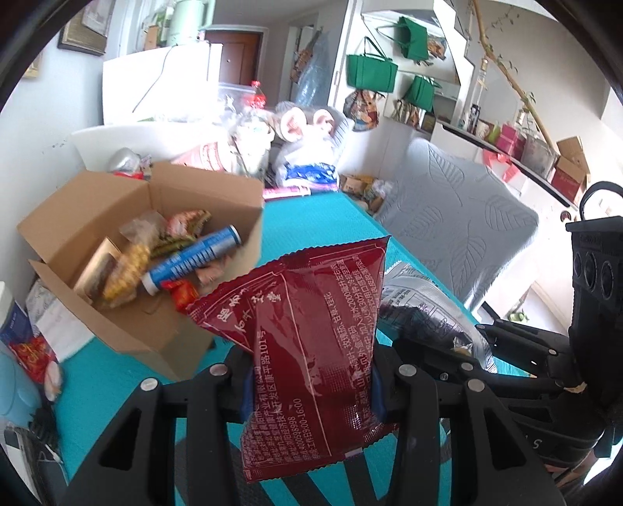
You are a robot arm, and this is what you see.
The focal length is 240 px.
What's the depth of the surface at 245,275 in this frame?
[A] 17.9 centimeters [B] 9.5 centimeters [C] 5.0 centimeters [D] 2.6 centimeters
B
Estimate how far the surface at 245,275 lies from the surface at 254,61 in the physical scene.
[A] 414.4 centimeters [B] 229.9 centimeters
A
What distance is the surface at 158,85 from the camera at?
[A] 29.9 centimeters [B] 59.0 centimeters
B
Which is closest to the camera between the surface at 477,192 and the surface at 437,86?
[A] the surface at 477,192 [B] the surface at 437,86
A
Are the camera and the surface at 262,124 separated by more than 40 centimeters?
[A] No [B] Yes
B
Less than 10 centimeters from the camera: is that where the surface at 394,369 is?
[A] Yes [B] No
A
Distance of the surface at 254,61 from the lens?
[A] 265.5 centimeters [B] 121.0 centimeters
A
